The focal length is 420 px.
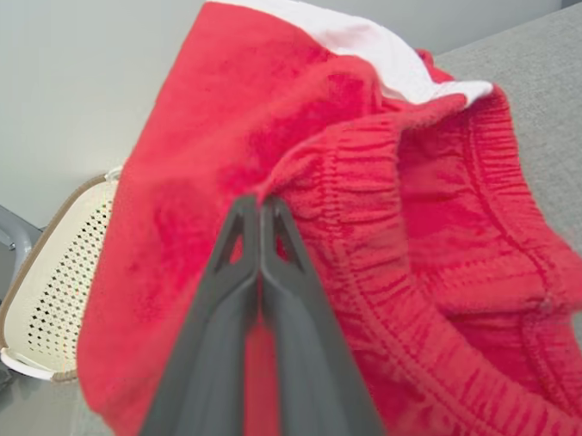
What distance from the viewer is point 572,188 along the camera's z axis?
7.37 inches

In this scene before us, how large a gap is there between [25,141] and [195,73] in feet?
1.966

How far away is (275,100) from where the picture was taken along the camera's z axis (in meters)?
0.163

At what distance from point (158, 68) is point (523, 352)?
20.71 inches

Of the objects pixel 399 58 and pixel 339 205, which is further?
pixel 399 58

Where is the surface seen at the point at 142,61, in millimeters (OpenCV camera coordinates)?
(-196, -207, 529)

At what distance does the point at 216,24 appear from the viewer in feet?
0.575

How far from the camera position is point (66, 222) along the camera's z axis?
28.56 inches

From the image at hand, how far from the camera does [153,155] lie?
5.95 inches

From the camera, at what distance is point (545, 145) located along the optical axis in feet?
0.671

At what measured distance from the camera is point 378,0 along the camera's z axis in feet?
1.606

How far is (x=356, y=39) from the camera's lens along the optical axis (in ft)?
0.598

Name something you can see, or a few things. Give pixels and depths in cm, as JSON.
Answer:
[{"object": "cream perforated basket", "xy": [56, 287], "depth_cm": 70.1}, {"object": "waistband", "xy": [374, 165], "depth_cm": 12.4}]

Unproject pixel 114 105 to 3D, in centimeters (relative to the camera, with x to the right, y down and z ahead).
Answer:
(-25.7, -16.4, 58.6)

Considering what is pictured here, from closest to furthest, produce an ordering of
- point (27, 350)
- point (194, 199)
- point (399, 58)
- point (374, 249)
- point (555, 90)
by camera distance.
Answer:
point (374, 249) < point (194, 199) < point (399, 58) < point (555, 90) < point (27, 350)

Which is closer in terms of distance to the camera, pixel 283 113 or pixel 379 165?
pixel 379 165

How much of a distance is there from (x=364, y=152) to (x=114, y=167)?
0.657 metres

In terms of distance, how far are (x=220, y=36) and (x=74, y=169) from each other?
621mm
